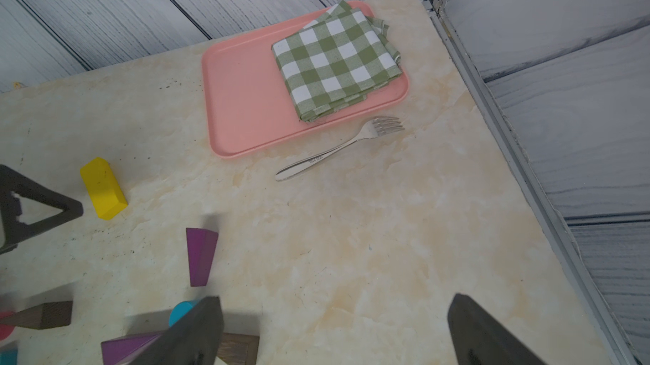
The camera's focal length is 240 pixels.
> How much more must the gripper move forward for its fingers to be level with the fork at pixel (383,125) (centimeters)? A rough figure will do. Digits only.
26
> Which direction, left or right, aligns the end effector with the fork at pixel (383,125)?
right
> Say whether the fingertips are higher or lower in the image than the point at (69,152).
lower
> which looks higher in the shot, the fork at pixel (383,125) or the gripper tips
the fork at pixel (383,125)
